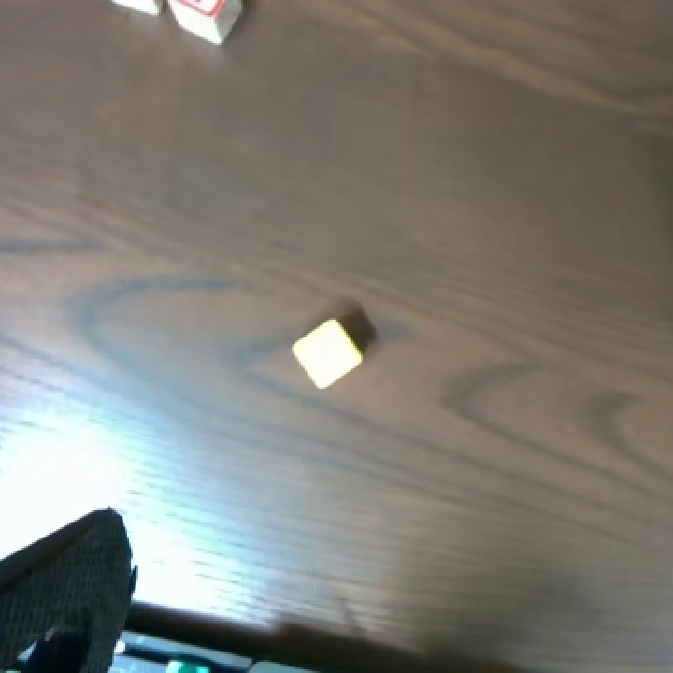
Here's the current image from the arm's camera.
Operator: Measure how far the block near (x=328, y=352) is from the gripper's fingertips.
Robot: 262 millimetres in a straight line.
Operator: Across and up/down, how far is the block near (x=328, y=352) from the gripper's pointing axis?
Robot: Shift 52 millimetres left and 84 millimetres down.
